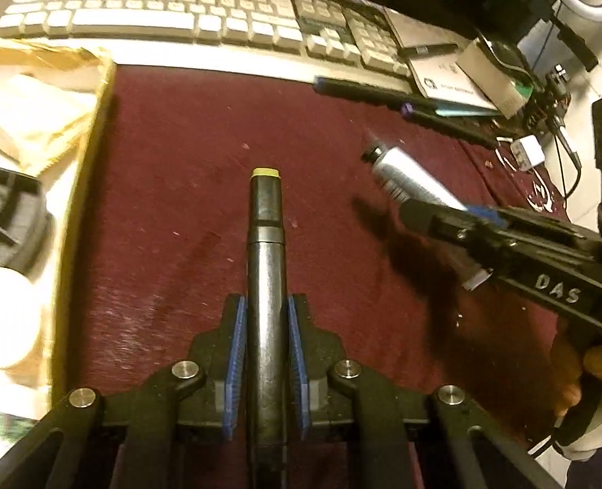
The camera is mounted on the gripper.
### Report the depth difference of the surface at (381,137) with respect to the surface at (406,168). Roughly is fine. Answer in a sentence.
The surface at (381,137) is farther by 9 centimetres.

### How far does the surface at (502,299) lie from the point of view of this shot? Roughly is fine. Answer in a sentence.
It's about 24 centimetres away.

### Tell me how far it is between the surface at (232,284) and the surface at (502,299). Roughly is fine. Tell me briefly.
About 21 centimetres.

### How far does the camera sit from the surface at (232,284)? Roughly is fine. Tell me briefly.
Depth: 17 centimetres.

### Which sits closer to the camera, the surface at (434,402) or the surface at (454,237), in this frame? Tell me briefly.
The surface at (434,402), by the look of it.

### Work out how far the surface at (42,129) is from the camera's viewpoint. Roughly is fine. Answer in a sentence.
I'd estimate 14 centimetres.

